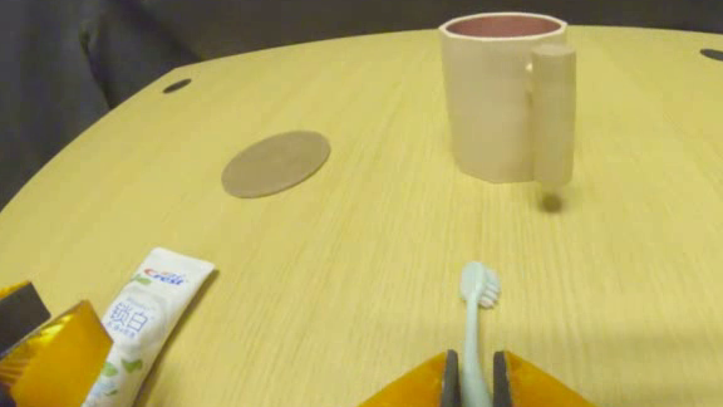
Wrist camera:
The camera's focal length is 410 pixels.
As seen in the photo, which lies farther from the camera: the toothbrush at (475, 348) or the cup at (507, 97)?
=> the cup
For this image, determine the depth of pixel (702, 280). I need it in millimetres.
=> approx. 143 mm
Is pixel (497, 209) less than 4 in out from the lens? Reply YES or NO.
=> NO
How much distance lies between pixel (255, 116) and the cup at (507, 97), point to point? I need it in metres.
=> approx. 0.310 m
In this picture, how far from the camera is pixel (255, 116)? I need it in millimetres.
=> approx. 438 mm
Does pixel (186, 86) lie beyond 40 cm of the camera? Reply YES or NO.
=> YES
